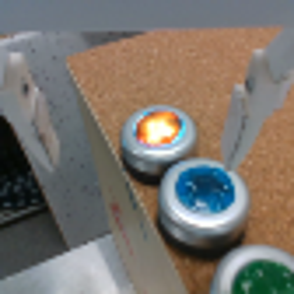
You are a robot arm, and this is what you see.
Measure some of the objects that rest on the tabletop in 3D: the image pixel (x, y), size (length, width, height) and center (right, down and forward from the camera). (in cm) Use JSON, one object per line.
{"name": "silver blue button light", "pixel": [201, 204], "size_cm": [6.7, 6.4, 4.5], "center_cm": [4.4, 4.6, 28.3]}

